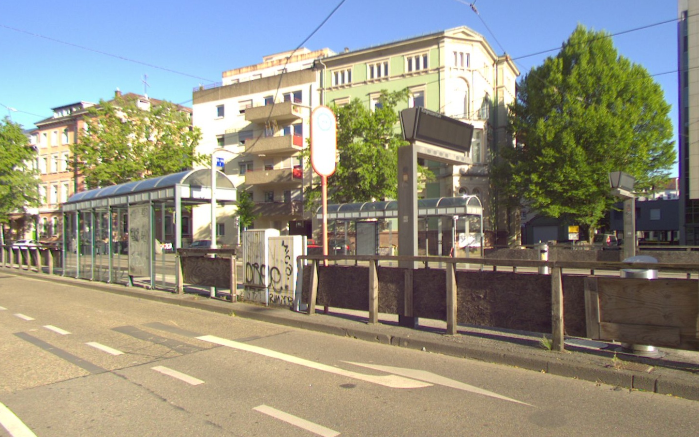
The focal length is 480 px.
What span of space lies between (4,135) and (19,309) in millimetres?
59597

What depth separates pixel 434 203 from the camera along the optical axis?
3555 cm

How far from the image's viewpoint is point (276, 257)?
909 centimetres

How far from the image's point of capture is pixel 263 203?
44.1 meters

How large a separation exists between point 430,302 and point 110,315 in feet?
20.9

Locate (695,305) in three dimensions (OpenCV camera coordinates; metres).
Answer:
(3.36, 0.82, 4.49)

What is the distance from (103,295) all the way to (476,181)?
26913 millimetres

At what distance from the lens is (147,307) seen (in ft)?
34.3

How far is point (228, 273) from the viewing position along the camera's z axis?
1005 cm

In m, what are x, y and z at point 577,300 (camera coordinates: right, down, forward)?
(2.59, 0.90, 5.32)

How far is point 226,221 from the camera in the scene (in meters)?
46.2

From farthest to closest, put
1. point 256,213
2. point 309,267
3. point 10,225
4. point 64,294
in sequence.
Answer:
point 10,225 > point 256,213 > point 64,294 > point 309,267

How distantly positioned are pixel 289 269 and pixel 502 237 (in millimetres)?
33484

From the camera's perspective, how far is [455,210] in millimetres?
18558

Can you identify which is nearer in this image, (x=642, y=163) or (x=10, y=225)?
(x=642, y=163)

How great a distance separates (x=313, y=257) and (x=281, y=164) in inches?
1400

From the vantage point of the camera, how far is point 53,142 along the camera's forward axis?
203 feet

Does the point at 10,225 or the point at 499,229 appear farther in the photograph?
the point at 10,225

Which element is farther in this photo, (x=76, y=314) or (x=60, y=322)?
(x=76, y=314)

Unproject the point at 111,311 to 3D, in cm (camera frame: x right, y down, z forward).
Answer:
(-491, 187, 1021)

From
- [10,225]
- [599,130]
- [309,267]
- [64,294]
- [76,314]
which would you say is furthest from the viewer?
[10,225]

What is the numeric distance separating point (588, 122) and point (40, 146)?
6369 cm

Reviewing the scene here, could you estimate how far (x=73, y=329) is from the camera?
8.16m
